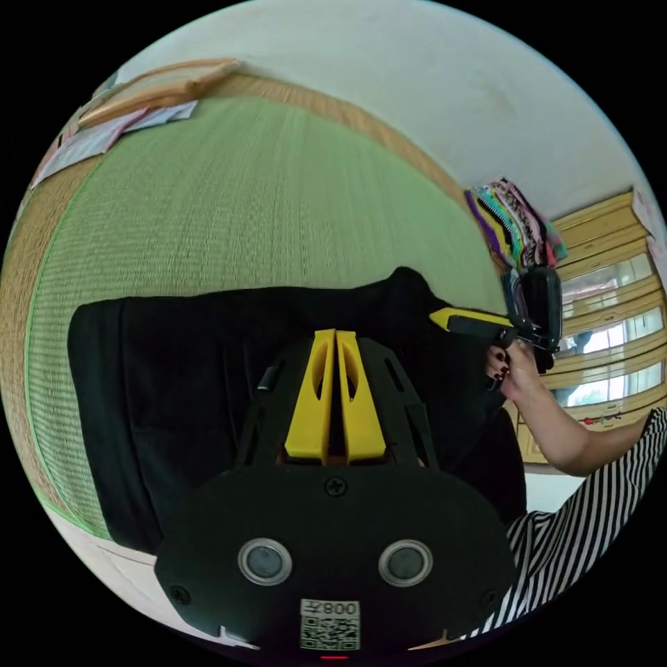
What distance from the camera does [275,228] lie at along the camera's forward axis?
23.5 cm

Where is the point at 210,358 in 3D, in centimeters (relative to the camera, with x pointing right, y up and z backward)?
(-11.8, -1.8, -16.3)

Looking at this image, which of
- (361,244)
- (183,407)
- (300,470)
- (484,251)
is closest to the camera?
(300,470)

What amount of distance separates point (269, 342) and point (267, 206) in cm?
20.4

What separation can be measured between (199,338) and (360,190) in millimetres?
403

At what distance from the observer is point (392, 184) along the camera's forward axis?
0.405 m

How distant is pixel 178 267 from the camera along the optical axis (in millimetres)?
168

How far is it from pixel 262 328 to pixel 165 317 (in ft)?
0.345

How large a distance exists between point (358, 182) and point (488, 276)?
0.659 meters

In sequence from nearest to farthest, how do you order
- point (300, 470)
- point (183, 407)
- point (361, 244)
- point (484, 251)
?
point (300, 470)
point (183, 407)
point (361, 244)
point (484, 251)

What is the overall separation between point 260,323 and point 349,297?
12.1 cm

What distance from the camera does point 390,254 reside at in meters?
0.337

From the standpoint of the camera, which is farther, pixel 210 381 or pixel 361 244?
pixel 361 244

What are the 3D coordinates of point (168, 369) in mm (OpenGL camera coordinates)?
(-157, -27, -143)

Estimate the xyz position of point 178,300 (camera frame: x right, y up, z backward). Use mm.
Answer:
(-160, 41, -160)

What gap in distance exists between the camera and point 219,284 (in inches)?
7.52

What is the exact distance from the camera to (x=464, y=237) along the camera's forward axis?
57.3cm

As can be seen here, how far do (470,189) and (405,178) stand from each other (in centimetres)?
74.8

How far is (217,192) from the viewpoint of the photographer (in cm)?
19.7

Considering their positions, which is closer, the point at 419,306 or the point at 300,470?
the point at 300,470

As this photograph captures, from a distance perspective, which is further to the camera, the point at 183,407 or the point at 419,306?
the point at 419,306

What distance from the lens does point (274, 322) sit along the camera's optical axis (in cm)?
19.6

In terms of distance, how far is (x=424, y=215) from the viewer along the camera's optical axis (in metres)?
0.444
